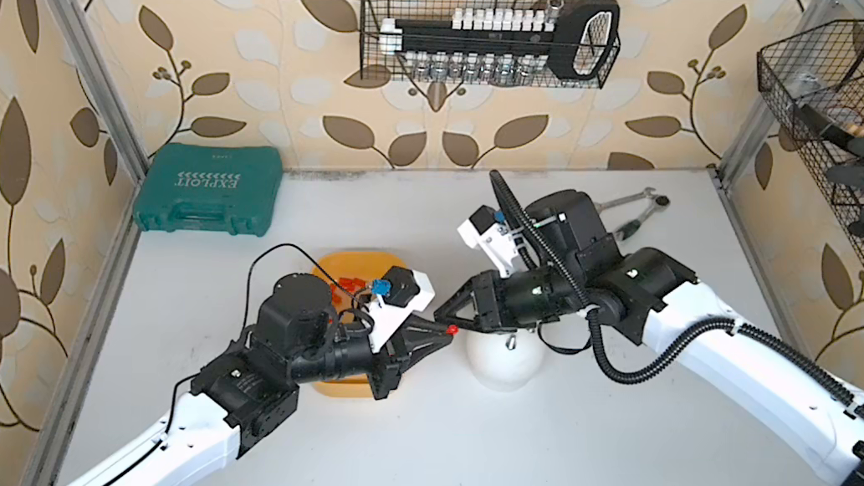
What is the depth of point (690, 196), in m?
1.197
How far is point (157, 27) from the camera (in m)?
1.024
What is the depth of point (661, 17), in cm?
100.5
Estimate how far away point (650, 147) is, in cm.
122.3
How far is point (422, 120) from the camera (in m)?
1.180
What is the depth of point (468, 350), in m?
0.916
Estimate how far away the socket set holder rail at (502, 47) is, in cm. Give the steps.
Physical span ~ 11.4 cm
Opposite edges: (498, 8), (506, 86)
Apparent span = sqrt((506 - 498)**2 + (86 - 8)**2) = 78 px
Focal length ~ 620 px
Distance from the camera = focal length * physical span / apparent span = 620 * 11.4 / 78 = 90.6 cm
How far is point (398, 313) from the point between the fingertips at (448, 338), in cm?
11.4
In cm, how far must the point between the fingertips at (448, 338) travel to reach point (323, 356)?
15.8
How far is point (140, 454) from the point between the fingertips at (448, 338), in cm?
34.6
